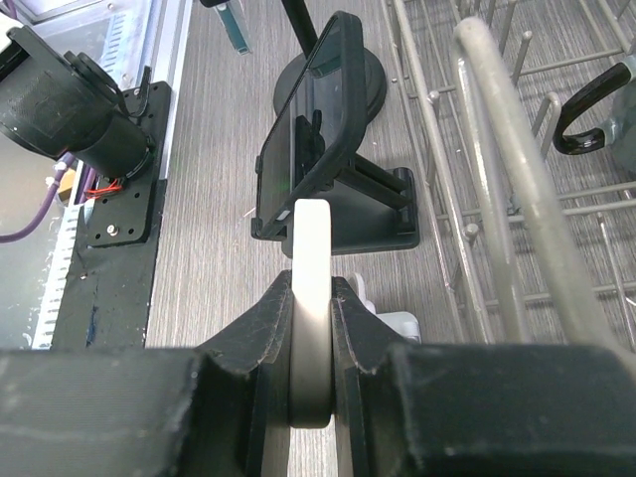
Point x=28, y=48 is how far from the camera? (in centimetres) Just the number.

28.8

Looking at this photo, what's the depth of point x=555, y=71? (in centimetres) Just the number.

32.5

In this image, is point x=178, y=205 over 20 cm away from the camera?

Yep.

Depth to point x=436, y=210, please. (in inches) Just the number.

12.3

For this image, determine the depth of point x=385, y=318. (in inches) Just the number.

11.2

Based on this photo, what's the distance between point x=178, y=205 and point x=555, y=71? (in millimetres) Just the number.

361

